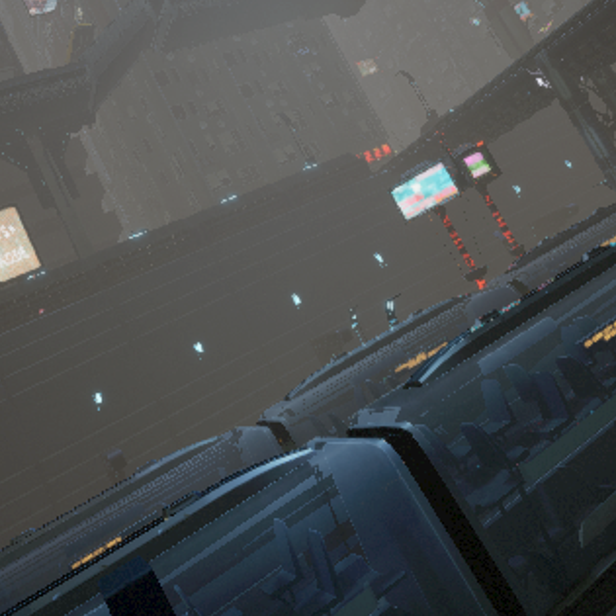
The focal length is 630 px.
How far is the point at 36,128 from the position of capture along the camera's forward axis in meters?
34.2

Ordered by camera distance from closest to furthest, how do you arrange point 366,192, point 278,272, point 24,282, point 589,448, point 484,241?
point 589,448 → point 24,282 → point 278,272 → point 366,192 → point 484,241

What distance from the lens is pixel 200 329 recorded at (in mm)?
32405

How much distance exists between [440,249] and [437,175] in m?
16.2

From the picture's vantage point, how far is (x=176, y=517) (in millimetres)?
7770

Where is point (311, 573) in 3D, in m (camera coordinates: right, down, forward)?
(0.01, 5.48, 14.05)

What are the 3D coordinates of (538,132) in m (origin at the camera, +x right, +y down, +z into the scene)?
(16.19, -12.66, 44.62)

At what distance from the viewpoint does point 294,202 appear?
36239 mm

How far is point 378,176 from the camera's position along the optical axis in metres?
38.4

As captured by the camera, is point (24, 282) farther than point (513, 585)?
Yes

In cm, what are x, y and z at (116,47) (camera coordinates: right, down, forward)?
(-1128, -1531, 3432)

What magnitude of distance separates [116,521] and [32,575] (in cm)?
1603

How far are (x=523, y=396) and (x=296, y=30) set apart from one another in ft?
152

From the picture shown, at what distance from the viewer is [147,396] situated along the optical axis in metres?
30.8

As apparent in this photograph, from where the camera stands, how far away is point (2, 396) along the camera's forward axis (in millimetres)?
27973

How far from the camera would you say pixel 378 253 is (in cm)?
3744

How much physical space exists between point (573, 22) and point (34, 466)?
3000cm

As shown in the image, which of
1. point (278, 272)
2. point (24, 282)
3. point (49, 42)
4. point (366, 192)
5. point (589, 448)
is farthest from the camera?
point (49, 42)

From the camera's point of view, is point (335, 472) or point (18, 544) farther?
point (18, 544)

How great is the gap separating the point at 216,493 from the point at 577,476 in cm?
634

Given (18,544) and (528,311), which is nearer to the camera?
(528,311)

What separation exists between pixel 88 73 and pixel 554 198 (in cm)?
3144

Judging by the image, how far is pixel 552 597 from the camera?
996cm
